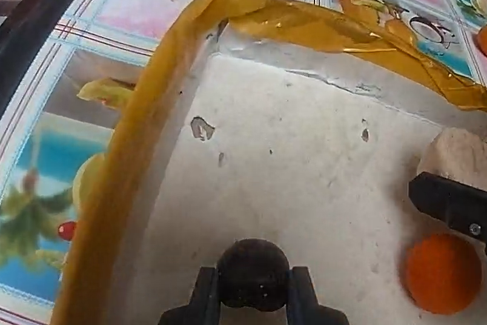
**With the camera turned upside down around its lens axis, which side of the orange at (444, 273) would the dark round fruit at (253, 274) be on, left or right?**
Right

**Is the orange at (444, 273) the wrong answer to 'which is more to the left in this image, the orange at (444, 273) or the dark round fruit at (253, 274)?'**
Yes

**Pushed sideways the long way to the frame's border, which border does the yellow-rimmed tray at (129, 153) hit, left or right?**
Right

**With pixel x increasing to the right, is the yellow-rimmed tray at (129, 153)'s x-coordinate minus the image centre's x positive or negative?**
Negative

